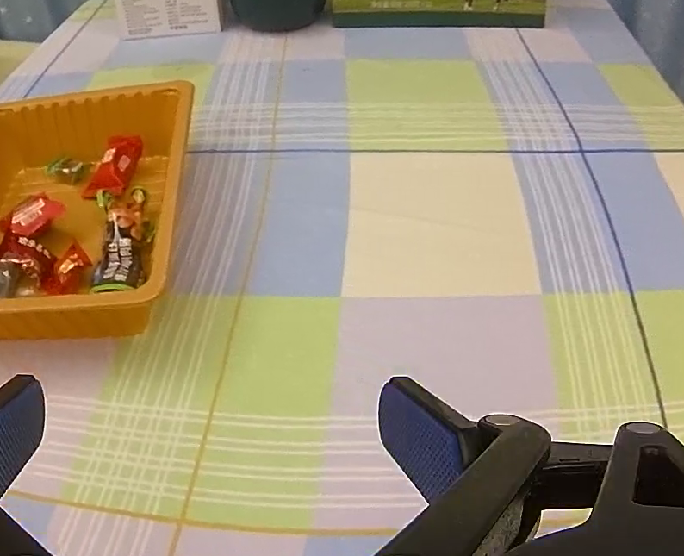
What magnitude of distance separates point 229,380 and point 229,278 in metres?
0.093

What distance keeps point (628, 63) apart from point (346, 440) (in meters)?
0.582

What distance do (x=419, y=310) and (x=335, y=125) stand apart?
0.237 meters

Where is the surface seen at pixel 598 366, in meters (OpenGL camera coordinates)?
(0.175, -0.061, -0.411)

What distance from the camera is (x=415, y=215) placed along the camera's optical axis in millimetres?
519

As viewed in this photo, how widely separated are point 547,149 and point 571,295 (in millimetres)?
179

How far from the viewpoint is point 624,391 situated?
0.396 meters

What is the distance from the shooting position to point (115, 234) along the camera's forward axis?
463 mm

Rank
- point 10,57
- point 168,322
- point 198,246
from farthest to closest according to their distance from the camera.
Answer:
point 10,57
point 198,246
point 168,322

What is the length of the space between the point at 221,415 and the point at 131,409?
0.060 meters

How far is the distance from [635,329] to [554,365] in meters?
0.074

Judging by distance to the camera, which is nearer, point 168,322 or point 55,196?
point 168,322

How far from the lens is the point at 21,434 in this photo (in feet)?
0.347

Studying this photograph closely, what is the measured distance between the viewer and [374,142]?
588mm

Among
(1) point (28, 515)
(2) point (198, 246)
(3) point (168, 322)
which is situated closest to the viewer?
(1) point (28, 515)

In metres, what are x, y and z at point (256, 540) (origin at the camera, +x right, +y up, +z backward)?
(-0.042, -0.144, -0.333)

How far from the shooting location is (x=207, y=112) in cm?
63.4

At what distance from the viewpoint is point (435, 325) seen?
0.440m

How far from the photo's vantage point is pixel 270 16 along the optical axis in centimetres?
74.2

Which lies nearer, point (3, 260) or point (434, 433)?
point (434, 433)

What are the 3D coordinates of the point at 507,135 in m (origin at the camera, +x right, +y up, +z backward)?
(0.161, 0.131, -0.592)

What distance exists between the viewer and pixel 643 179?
1.784ft

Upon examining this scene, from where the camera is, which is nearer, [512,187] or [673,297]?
[673,297]
